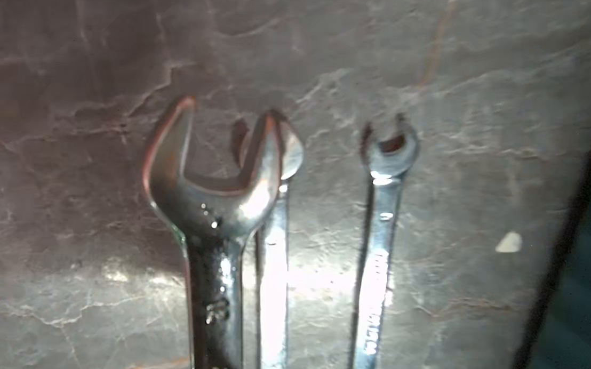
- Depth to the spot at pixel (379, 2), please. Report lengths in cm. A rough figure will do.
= 12
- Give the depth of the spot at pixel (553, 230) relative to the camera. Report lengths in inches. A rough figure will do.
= 6
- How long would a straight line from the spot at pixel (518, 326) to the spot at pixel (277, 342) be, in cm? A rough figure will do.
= 10
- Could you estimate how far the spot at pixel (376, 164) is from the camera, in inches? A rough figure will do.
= 5
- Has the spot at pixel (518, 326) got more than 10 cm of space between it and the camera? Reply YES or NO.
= YES.
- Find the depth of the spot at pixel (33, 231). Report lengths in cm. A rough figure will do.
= 10
